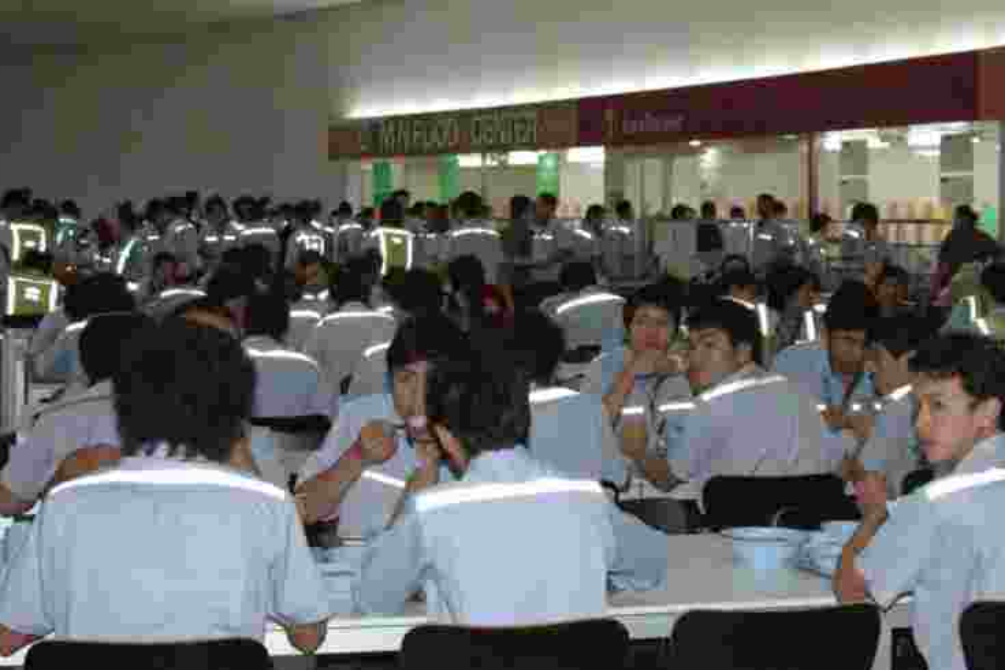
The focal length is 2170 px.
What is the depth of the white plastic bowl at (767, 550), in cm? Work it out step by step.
Edge pixels: (724, 532), (810, 532)
Real span ≈ 19.1 cm
Apparent span = 810 − 724 = 86 px
Distance from the camera = focal length × real span ÷ apparent span = 2170 × 19.1 ÷ 86 = 481.9 cm
